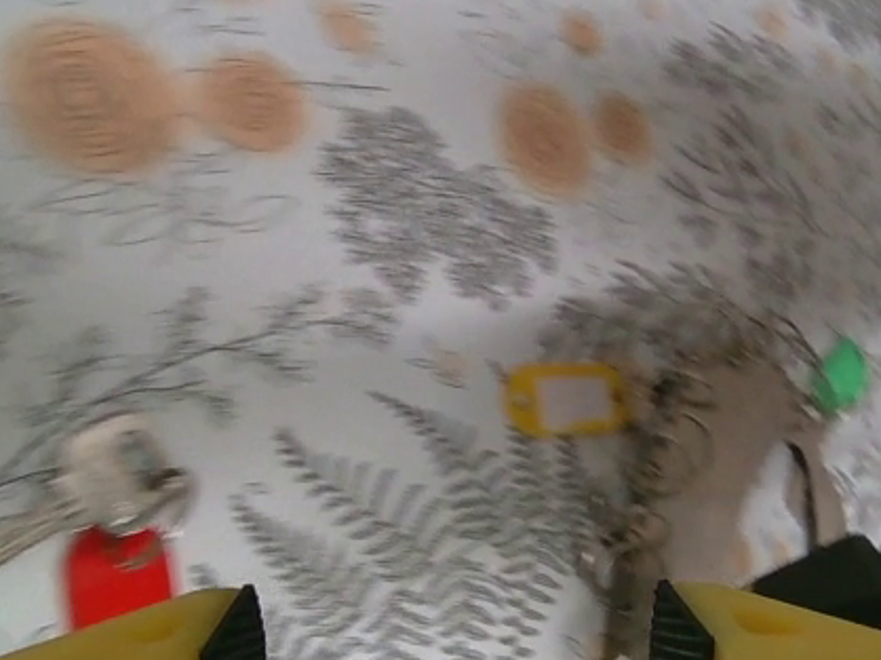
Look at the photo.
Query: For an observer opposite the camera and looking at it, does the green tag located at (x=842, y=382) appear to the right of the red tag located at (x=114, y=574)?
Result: no
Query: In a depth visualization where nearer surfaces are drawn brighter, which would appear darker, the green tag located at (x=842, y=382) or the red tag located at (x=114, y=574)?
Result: the green tag
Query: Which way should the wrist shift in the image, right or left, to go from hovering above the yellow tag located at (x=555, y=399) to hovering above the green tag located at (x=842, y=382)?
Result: right
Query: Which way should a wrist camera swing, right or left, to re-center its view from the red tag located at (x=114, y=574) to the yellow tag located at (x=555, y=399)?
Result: right
